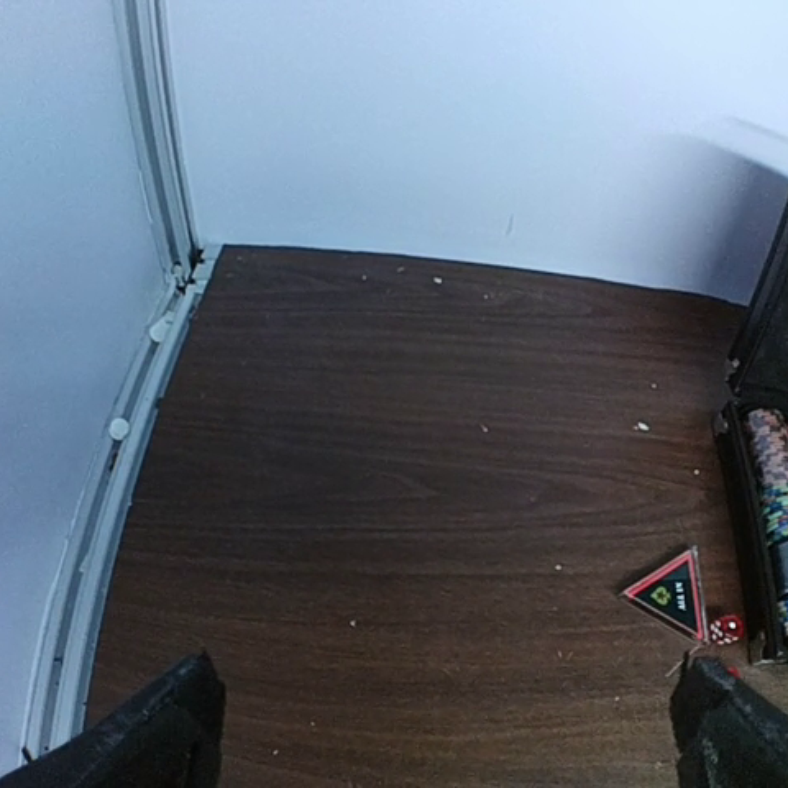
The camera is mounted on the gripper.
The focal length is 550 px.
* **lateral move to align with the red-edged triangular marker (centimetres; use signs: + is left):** -14.5
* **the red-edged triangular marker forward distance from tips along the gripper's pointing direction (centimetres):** 18.7
